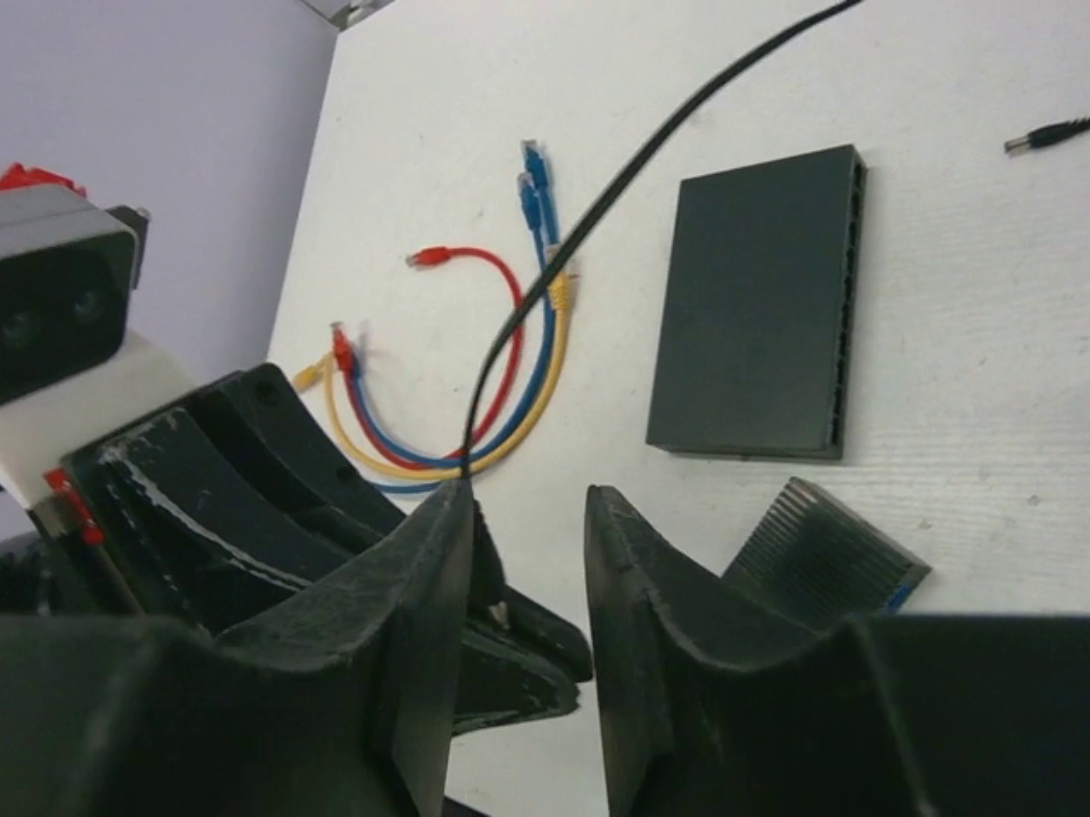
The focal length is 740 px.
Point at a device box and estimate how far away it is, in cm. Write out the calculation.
Pixel: (750, 383)
Endpoints: (744, 452), (769, 162)
Size in pixels = √((769 − 744)² + (452 − 162)²) = 291 px
Physical size ≈ 15.9 cm
Distance = focal length × physical size ÷ size in pixels = 740 × 15.9 ÷ 291 = 40.4 cm
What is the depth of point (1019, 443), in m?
0.31
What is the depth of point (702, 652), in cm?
6.3
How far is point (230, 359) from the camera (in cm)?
78.1
